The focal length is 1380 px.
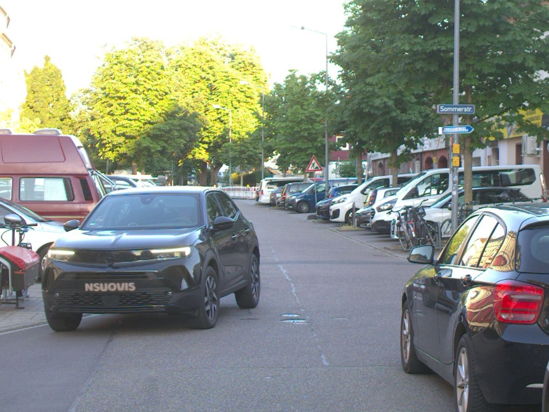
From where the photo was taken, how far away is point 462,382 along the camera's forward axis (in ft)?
33.8

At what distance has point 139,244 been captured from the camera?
14348 millimetres

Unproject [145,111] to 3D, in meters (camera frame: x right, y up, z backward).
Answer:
(-7.46, 5.39, -79.49)

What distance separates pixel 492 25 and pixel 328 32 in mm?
29662

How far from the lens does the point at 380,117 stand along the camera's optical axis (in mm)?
48243

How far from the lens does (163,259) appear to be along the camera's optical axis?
46.8 feet

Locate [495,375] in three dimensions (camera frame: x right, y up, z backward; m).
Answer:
(1.30, -0.99, -8.13)

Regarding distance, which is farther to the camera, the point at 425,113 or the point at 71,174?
the point at 425,113

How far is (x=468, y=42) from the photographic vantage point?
30.1m

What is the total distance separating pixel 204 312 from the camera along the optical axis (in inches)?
567

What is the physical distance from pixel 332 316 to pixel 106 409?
22.9 feet

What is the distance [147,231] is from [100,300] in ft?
3.49

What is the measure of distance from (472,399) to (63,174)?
16.8 meters

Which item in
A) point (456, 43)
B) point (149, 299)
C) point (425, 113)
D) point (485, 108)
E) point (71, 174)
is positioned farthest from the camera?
point (425, 113)

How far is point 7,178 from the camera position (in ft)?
80.5

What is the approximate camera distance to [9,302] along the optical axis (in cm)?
1654

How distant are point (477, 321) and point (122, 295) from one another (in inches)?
269

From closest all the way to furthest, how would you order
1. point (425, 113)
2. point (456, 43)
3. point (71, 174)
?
point (71, 174), point (456, 43), point (425, 113)

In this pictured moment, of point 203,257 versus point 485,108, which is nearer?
point 203,257

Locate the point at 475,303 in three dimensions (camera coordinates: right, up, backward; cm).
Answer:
(120, -58, -821)

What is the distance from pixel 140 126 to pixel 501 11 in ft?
162

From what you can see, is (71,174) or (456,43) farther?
(456,43)

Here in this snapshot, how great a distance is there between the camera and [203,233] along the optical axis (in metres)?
14.9
